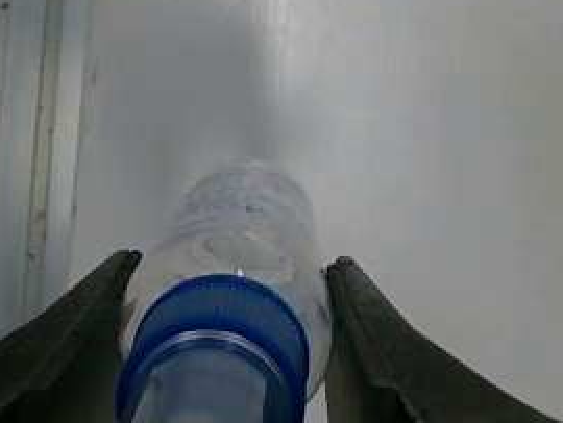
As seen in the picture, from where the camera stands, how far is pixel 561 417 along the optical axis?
18.02 inches

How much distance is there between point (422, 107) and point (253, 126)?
9.6 centimetres

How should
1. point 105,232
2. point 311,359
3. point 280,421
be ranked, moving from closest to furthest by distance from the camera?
point 280,421
point 311,359
point 105,232

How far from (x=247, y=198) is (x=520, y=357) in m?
0.353

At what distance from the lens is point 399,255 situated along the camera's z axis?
45.5 centimetres

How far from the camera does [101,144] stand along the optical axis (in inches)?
17.44

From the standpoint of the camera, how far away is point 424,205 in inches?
18.05

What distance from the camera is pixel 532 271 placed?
46.2cm

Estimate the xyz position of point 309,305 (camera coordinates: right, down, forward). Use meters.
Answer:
(0.004, 0.013, 0.114)

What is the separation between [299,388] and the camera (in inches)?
3.86

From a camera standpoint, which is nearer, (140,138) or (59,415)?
(59,415)

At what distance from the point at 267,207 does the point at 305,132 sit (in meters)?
0.319

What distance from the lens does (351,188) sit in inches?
17.91

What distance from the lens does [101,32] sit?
0.448 meters

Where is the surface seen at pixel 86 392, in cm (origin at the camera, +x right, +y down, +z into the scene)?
(-2.4, 2.2, 10.2)

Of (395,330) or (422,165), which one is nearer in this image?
(395,330)

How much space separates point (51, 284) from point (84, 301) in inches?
13.21
